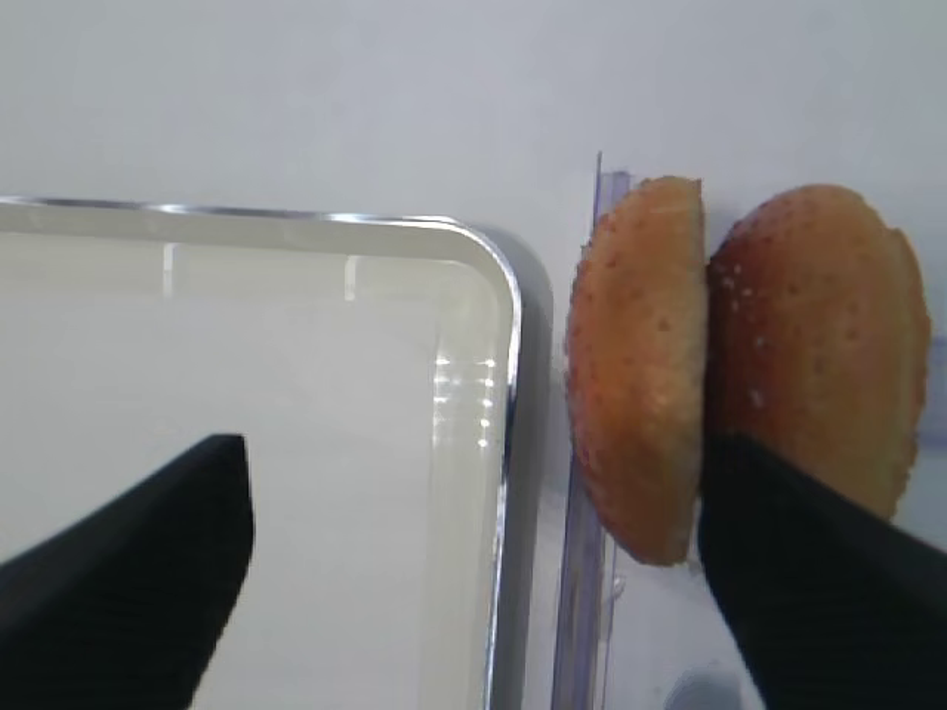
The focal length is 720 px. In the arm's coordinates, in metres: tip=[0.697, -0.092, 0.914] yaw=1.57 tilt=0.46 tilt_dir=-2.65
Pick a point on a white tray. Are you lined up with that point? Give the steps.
White tray: at (496, 445)
Spot straight below the gripper: (554, 415)
Error right in the picture ≈ -0.020 m
Error up in the picture ≈ -0.011 m
Picture right, in the arm's axes = (cos(yaw), sin(yaw)) = (cos(1.57), sin(1.57)) = (0.001, 1.000)
Picture up, in the arm's axes = (-sin(yaw), cos(yaw)) = (-1.000, 0.001)
Move = error right × picture right + error up × picture up = -0.020 × (0.001, 1.000) + (-0.011) × (-1.000, 0.001) = (0.011, -0.020) m
Goal = tip + move = (0.697, -0.092) + (0.011, -0.020) = (0.708, -0.112) m
Distance to move = √(0.011² + (-0.020)²) = 0.023 m
Lined up (within 0.02 m)? 0.023 ≥ 0.02, so no
